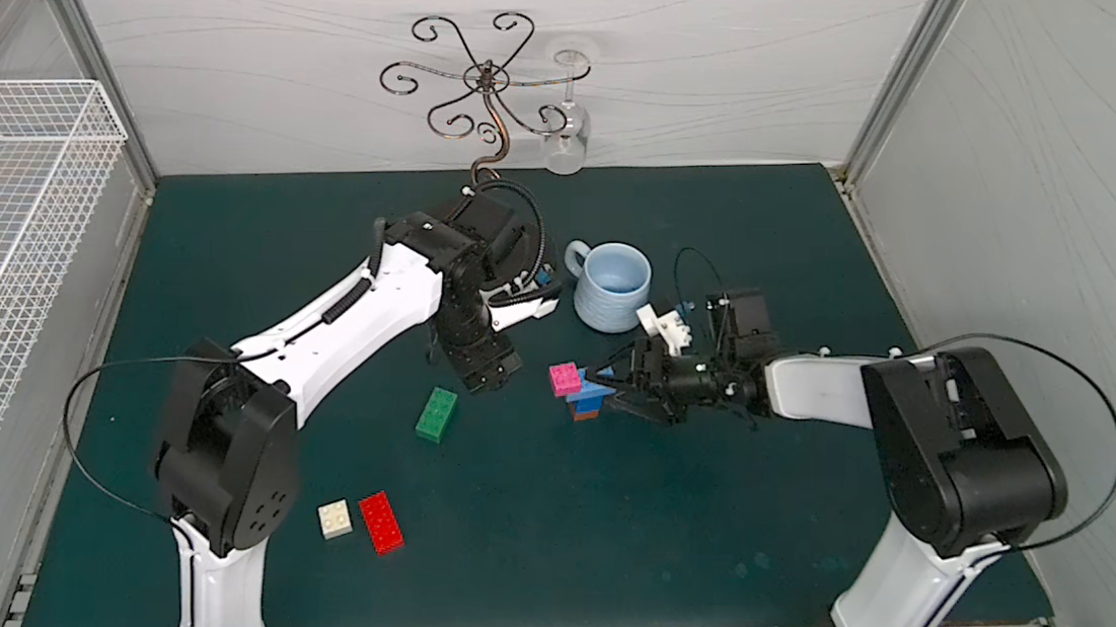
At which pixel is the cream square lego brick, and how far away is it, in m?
(336, 520), 0.858 m
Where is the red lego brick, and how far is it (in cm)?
(385, 532), 84.9 cm
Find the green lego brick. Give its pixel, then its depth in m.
(434, 422), 0.942 m
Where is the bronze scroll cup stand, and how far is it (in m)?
(489, 81), 0.904 m
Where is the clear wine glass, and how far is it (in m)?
(567, 141), 1.015 m
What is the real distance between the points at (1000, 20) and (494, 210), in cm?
73.3
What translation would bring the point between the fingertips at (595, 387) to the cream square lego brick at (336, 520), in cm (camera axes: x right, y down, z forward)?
-31.2, 14.0, -7.2
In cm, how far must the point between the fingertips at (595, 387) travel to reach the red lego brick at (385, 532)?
30.5
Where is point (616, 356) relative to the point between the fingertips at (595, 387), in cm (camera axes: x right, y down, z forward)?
1.8, -4.6, -4.5
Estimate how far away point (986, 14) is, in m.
0.972
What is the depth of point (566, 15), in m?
0.990
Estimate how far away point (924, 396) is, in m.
0.529
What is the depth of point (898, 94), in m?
1.127
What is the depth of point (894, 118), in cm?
114.9
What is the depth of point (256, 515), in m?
0.505
